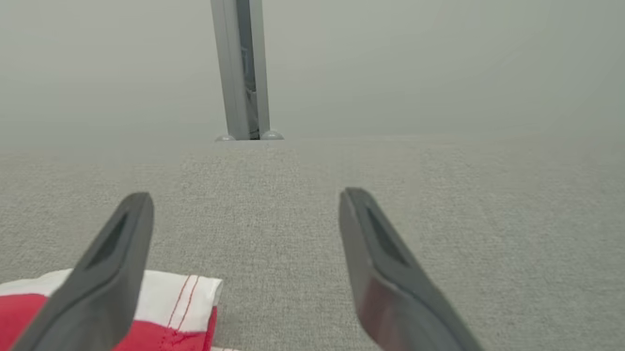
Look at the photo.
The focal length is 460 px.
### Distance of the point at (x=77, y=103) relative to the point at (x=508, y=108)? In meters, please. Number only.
0.666

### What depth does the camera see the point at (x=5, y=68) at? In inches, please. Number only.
26.5

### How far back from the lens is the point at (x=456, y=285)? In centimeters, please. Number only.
26.1

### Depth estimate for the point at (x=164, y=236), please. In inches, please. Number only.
11.5

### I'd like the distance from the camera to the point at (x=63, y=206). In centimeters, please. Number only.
32.8

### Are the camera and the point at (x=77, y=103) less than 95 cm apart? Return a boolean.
True

